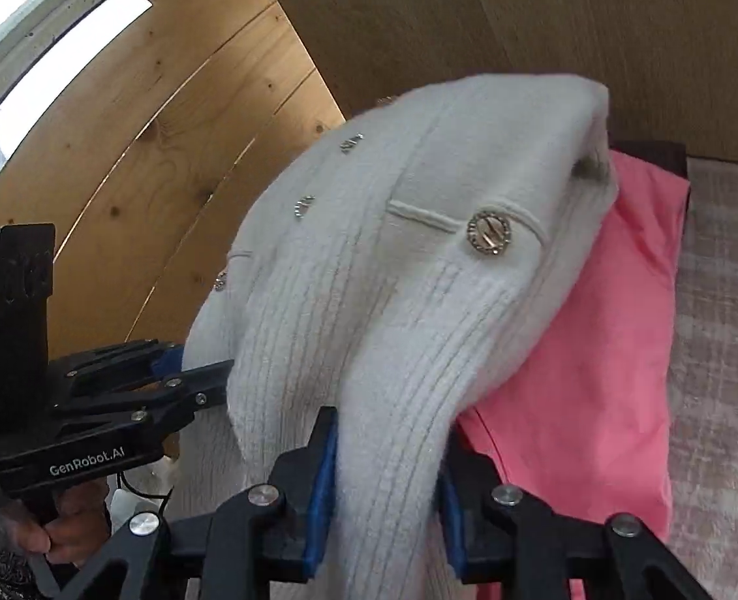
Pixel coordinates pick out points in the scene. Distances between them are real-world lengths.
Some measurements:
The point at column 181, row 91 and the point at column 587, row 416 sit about 37.8 cm from each other.
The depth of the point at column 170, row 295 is 31.6 cm.
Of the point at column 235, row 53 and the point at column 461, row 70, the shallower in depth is the point at column 461, row 70.
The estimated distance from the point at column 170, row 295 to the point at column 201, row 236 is 5.8 cm.
